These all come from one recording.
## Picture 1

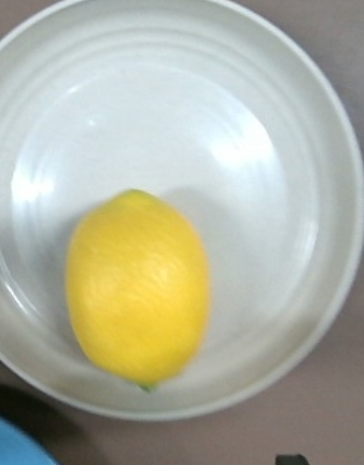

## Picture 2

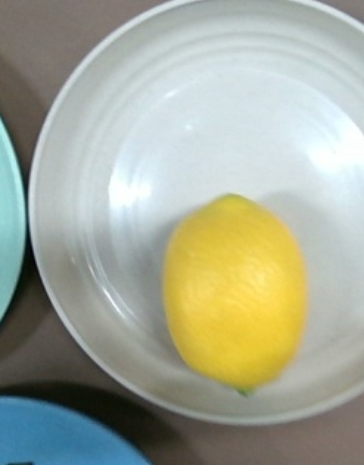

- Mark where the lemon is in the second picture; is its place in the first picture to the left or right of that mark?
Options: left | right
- left
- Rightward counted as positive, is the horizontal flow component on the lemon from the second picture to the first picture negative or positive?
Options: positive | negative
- negative
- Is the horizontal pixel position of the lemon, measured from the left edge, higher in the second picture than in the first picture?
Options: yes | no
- yes
